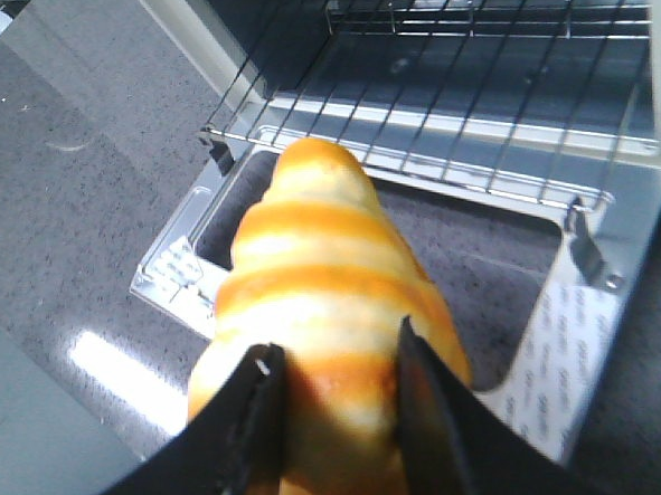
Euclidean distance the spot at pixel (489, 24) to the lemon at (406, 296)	lemon not found
